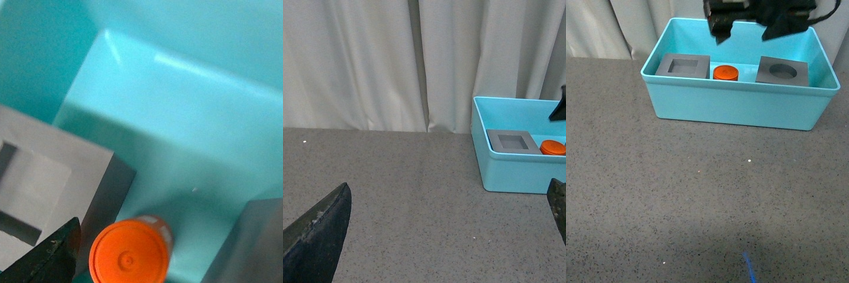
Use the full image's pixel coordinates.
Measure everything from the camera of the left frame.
the square-recess cube at pixel (27, 192) distance (gripper tips)	12.2cm.
tool-frame planar TCP move to the cylinder at pixel (129, 260)	Left: 2.6cm, down: 5.1cm.
end effector to the cylinder at pixel (129, 260) axial	2.6cm.
